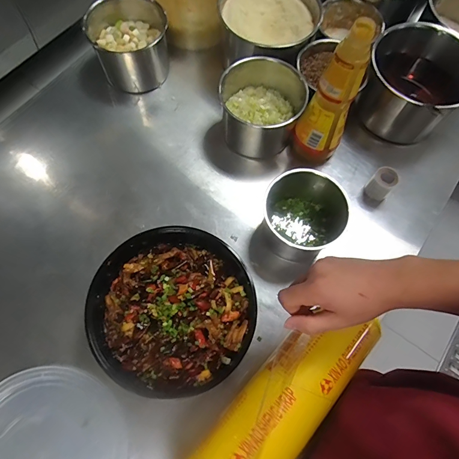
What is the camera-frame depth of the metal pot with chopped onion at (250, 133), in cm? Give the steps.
Edges: (261, 56), (261, 159)
Physical span across the line of sight ≈ 19.4 cm
Span in pixels = 159 - 56 = 103 px
Focal length ≈ 350 px
Distance = focal length × physical span / span in pixels = 350 × 19.4 / 103 = 65.9 cm
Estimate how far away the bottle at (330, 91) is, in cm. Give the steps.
Edges: (373, 21), (305, 160)
Physical span across the line of sight ≈ 25.3 cm
Span in pixels = √((373 - 305)² + (160 - 21)²) = 155 px
Distance = focal length × physical span / span in pixels = 350 × 25.3 / 155 = 57.1 cm
